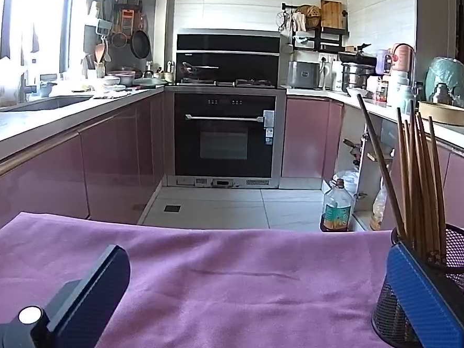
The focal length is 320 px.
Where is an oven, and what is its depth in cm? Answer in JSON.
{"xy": [228, 132], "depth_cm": 249.3}
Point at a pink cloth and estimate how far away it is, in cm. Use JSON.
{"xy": [262, 318], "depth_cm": 29.8}
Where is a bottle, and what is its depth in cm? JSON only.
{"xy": [338, 203], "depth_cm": 191.2}
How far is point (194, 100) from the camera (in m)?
2.394
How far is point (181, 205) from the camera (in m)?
2.226
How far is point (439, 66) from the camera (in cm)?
156.5
